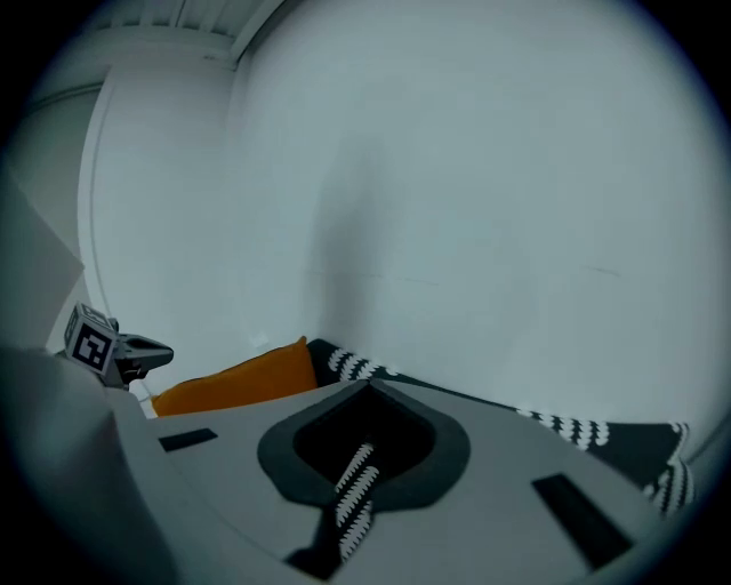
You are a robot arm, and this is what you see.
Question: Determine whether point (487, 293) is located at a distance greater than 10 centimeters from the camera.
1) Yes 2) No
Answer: 1

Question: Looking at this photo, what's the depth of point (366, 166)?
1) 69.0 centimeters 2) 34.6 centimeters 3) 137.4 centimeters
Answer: 2

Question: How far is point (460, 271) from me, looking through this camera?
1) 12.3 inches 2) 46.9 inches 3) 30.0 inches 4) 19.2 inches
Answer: 1

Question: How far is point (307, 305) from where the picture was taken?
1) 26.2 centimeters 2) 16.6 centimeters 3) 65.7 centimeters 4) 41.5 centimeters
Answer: 3

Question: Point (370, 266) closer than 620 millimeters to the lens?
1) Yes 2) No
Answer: 1

